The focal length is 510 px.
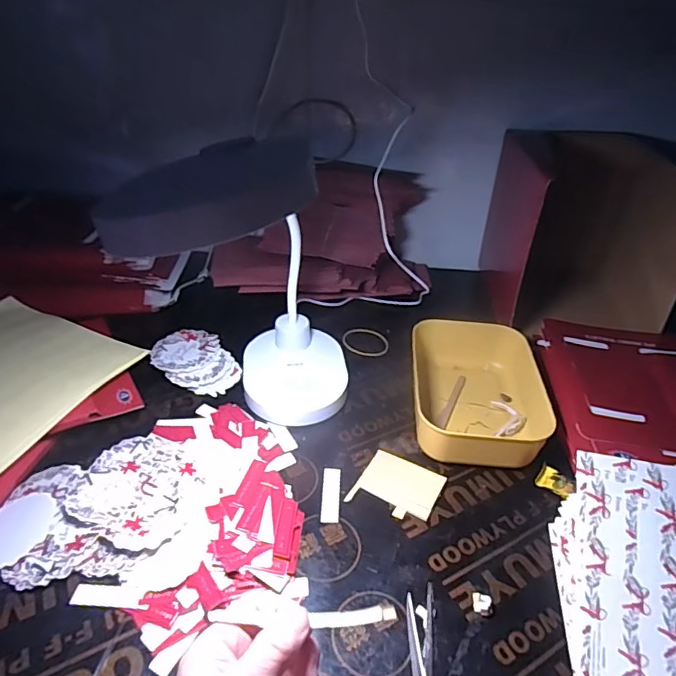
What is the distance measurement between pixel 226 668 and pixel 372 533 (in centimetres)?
19.9

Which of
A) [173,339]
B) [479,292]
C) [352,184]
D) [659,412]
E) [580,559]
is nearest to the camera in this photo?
[580,559]

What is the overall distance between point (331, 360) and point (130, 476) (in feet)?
0.823

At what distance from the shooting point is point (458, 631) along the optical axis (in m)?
0.385

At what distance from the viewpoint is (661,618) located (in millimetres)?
348

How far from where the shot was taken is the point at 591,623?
0.356 meters

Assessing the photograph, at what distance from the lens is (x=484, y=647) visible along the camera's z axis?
0.377 meters

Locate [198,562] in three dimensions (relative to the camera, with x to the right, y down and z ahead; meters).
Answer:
(-0.113, 0.183, 0.417)

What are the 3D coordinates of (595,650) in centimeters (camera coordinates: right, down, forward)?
(18.2, 22.1, 34.5)

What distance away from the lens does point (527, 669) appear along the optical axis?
1.192 feet

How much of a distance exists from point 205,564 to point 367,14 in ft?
2.254

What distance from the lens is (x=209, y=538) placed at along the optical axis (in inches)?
16.93

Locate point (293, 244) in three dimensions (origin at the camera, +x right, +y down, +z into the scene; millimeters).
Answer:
(-46, -99, 540)

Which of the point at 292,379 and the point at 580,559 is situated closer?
the point at 580,559

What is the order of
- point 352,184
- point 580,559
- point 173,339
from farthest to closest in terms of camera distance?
point 352,184 > point 173,339 > point 580,559

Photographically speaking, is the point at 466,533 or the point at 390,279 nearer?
the point at 466,533

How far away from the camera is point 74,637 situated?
0.379 m

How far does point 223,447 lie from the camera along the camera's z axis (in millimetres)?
522

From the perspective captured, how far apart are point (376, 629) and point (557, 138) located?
2.333ft

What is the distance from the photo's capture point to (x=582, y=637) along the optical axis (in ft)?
1.157

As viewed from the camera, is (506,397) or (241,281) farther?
(241,281)

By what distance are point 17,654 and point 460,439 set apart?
39.5 cm

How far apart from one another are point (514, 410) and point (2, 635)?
0.501 metres
